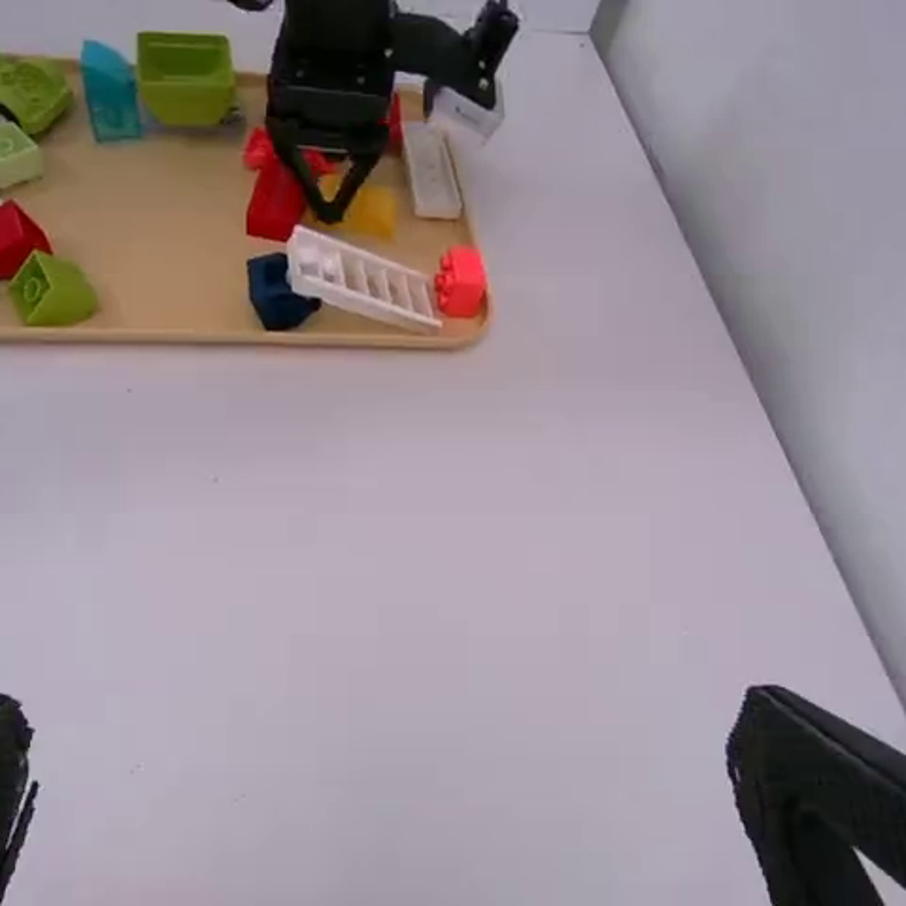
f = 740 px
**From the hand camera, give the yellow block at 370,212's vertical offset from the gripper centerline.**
0.7 centimeters up

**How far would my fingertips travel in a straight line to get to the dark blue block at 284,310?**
Roughly 36.0 centimeters

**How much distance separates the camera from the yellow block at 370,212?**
Roughly 49.2 centimeters

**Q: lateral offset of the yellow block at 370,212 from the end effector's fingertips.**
0.9 centimeters to the left

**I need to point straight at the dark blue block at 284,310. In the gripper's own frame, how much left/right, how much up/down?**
5.8 centimeters to the left; 3.6 centimeters down

